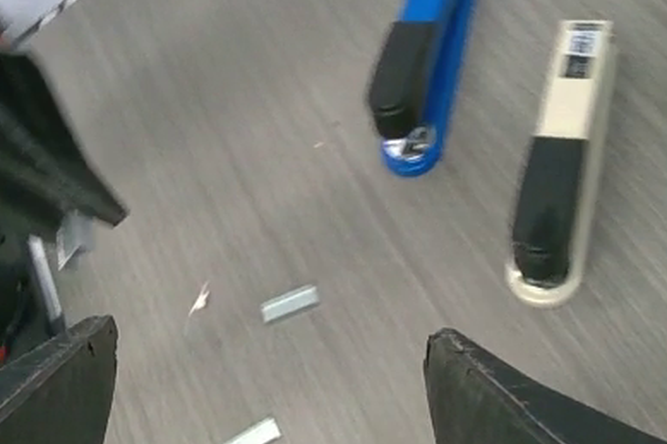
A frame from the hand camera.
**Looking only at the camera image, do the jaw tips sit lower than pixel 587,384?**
Nope.

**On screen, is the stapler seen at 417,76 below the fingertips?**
Nope.

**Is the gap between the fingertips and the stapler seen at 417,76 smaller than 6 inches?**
Nope.

